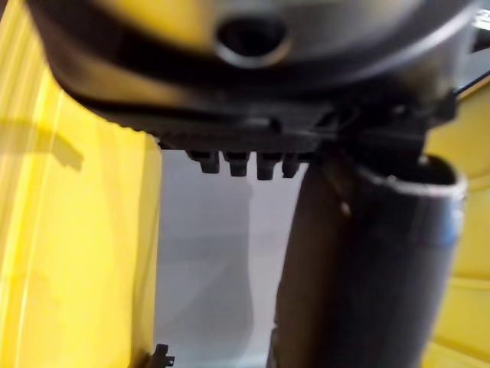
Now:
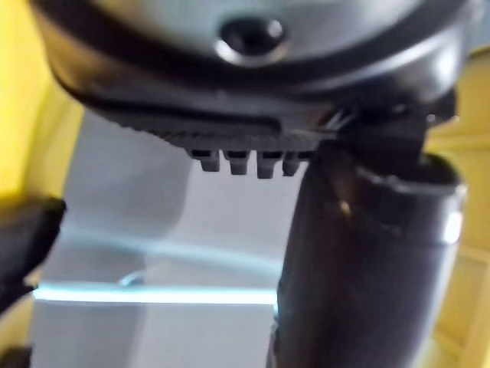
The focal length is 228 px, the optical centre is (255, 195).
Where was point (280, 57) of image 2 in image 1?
moved
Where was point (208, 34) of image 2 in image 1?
moved
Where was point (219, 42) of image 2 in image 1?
moved
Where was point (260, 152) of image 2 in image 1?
on the gripper
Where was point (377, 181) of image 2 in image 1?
on the gripper
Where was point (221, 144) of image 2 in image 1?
on the gripper
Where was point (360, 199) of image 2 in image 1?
on the gripper
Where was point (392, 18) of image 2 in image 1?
moved
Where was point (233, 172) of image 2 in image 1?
on the gripper
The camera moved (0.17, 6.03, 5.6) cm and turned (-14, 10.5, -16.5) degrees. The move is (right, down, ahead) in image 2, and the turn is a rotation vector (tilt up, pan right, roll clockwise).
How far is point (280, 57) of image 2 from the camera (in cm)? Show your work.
Match in image 1: it moved, so can't triangulate
Estimated depth ≈ 5.1 cm
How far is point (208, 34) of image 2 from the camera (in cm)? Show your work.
Match in image 1: it moved, so can't triangulate
Estimated depth ≈ 4.7 cm
